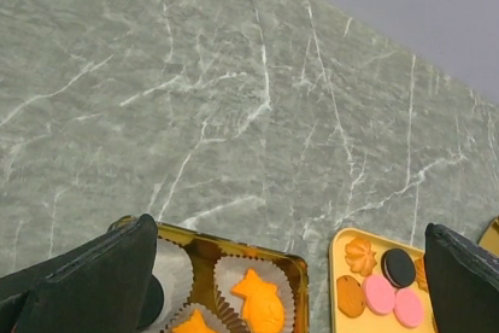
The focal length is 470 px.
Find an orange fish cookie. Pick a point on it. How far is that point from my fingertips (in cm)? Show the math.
Where the fingertips would meet: pixel (288, 231), depth ≈ 14.9 cm
Orange fish cookie: pixel (264, 310), depth ≈ 40.9 cm
Forward = object depth - fingertip depth = 40.9 - 14.9 = 26.0 cm
Right of the fingertips ≈ -3.1 cm
Down from the fingertips ≈ 9.9 cm
Distance = √(forward² + right² + down²) = √(26.0² + (-3.1)² + 9.9²) = 28.0 cm
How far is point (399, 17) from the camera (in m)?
0.79
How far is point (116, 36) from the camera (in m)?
0.47
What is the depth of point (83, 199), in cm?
38.1
